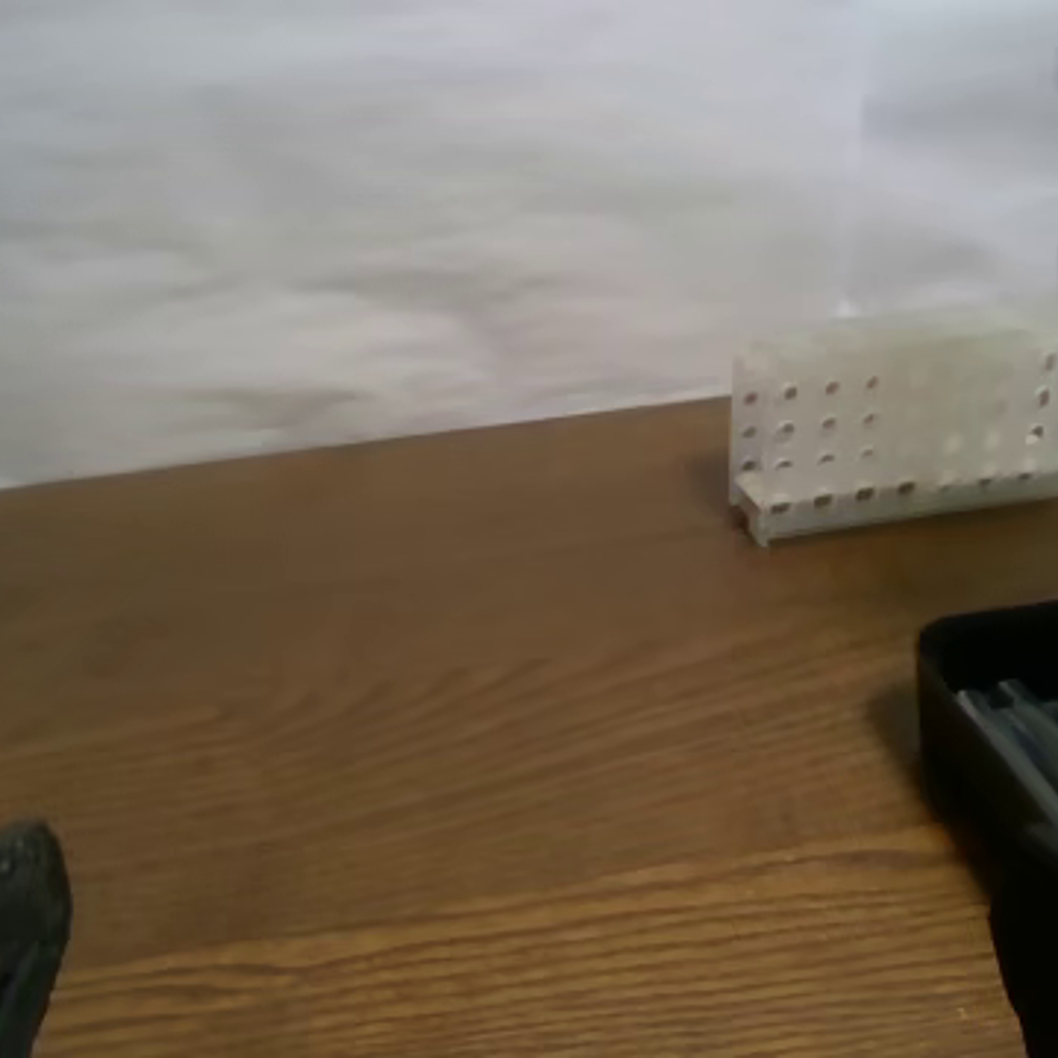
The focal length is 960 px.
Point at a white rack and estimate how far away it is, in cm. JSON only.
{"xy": [915, 427], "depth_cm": 46.7}
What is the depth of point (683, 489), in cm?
53.8
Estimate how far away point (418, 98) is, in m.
0.534
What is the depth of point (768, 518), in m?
0.481
